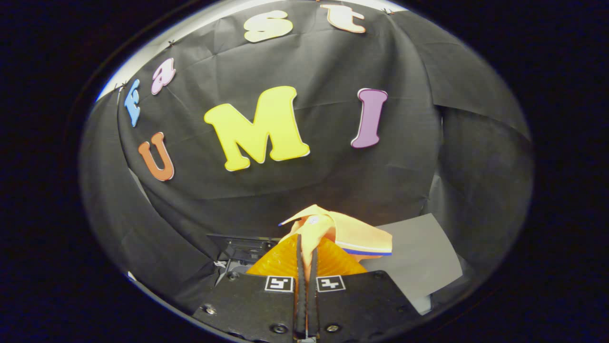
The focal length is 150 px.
Is the flat grey sheet located at 418,257 farther from the camera than the orange fabric located at 280,264? (yes/no)
=> Yes
Depth of the black cloth wall located at 285,190 from the viewer in cm?
=> 67.7
How far is the spot at 180,203 located from the black cloth wall located at 285,190 in cm?
=> 72.6
is the spot at 352,95 closer than 90 cm to the camera
(yes/no)
=> Yes
What's the distance between the flat grey sheet located at 418,257 and the orange fabric located at 280,264 in cm?
=> 35.7
Judging from the image, how far is the spot at 223,183 from the spot at 352,95 in cm?
=> 69.4
Looking at this photo, what's the depth of the spot at 263,135 in cm?
=> 51.8
